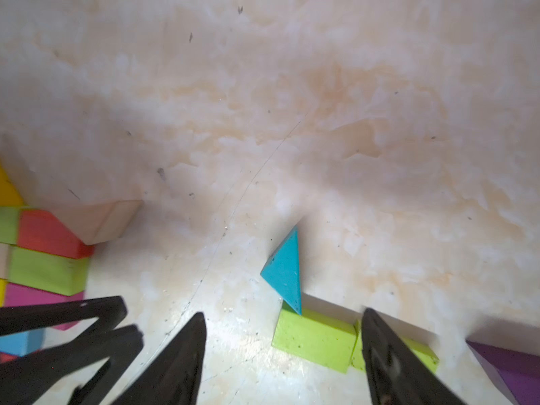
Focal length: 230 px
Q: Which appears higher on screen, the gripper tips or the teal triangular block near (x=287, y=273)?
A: the teal triangular block near (x=287, y=273)
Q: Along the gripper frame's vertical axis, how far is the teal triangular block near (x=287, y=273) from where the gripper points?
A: 1.1 in down
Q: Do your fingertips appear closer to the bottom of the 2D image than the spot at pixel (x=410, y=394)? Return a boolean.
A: false
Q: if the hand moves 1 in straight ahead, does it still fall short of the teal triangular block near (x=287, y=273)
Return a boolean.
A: true
